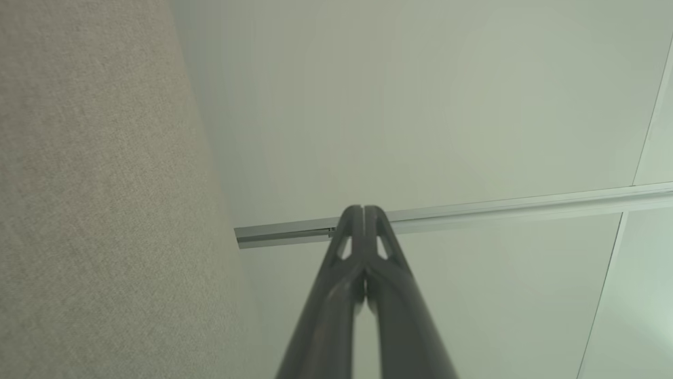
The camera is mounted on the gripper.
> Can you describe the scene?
A dark two-fingered gripper points toward pale, smooth panels with thin seams. A metallic strip runs across the panels, and a plain beige, finely textured surface fills the left side. No loose objects are in view.
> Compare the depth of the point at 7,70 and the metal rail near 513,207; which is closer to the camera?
The point at 7,70.
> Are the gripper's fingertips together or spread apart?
The fingertips are close together, so the gripper looks shut or nearly shut.
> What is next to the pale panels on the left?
A beige, finely textured surface is next to the pale panels.
